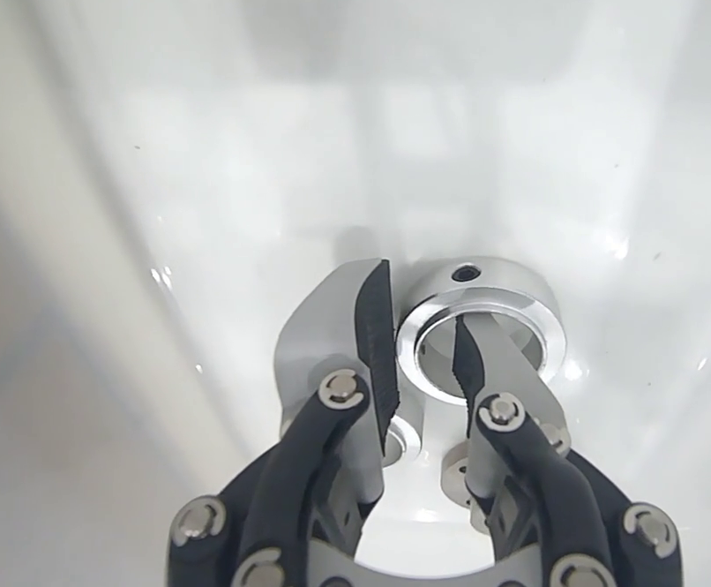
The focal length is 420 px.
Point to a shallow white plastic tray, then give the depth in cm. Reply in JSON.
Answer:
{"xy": [667, 143], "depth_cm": 8.4}

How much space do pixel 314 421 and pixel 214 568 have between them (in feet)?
0.093

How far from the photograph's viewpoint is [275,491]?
0.241 feet

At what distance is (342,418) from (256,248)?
0.059 m

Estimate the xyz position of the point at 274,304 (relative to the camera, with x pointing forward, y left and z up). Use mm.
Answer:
(135, 24, -4)

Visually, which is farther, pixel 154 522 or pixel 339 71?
pixel 154 522

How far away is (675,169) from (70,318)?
185mm

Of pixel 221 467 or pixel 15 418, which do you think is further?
pixel 221 467

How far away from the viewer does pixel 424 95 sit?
8.9cm

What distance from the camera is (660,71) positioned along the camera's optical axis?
7.6 cm

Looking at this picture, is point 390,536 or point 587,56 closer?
point 587,56

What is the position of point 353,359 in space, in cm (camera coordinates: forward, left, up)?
(9.6, 0.0, -1.5)

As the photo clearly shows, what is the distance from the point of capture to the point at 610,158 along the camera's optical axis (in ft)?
0.290

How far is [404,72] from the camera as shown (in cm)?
8.7

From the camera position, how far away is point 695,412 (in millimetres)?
132

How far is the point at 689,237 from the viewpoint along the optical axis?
0.312 feet

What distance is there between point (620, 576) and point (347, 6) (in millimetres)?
113

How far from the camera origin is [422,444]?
15.5 centimetres

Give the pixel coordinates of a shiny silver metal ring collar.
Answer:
(508, 292)
